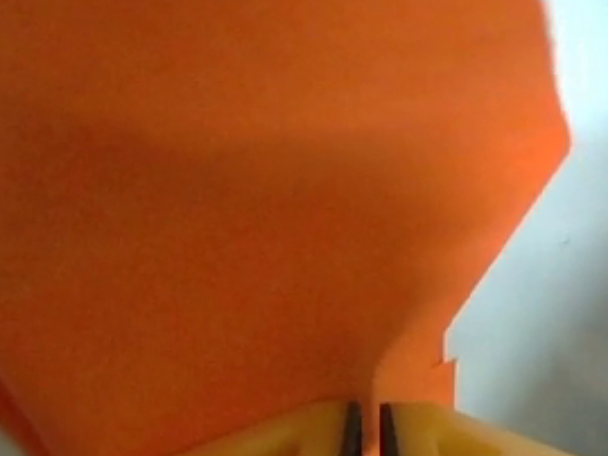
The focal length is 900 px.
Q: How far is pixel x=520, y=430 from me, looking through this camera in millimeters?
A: 128
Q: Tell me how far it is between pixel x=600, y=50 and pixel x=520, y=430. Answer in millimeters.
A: 54
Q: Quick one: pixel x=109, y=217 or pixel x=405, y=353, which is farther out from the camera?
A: pixel x=405, y=353
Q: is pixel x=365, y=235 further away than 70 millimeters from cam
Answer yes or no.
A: Yes.
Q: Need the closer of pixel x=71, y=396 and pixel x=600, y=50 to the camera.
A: pixel x=71, y=396
